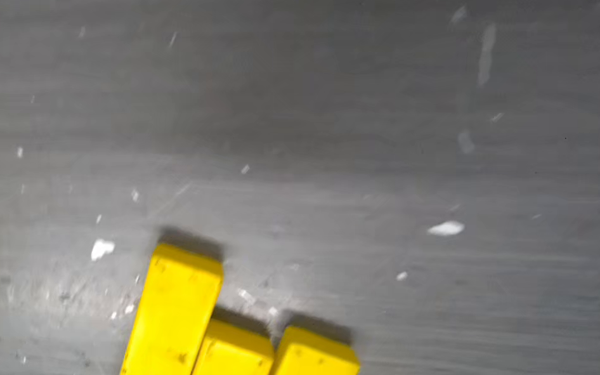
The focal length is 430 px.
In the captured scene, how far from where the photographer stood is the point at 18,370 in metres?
0.173

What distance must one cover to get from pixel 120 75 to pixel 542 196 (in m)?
0.163

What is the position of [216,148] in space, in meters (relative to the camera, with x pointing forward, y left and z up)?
(0.168, 0.033, 0.014)

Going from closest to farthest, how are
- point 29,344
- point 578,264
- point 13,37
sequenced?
point 13,37, point 29,344, point 578,264

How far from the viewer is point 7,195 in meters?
0.158

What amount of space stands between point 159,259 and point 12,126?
79 mm

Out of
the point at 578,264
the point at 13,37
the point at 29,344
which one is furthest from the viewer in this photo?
the point at 578,264

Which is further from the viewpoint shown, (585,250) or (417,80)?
(585,250)

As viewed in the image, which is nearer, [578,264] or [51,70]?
[51,70]

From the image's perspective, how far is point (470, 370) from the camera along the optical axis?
20.3 cm

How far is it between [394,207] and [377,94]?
0.134 ft

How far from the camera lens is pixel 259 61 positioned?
0.166m

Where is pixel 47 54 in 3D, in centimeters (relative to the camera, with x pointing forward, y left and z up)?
(15.2, 9.6, 4.9)

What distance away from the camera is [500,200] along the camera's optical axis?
189mm

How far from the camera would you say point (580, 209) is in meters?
0.194

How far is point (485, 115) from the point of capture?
18.2 cm

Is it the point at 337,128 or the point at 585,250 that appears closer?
the point at 337,128

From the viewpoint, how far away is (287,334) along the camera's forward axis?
18.1 centimetres

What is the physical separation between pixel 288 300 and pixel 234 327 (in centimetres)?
2.6

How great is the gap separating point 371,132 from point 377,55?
0.025m

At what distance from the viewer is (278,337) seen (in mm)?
189

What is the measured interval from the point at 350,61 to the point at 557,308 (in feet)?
0.408

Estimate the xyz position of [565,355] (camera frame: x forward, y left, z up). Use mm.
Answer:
(206, -104, -67)
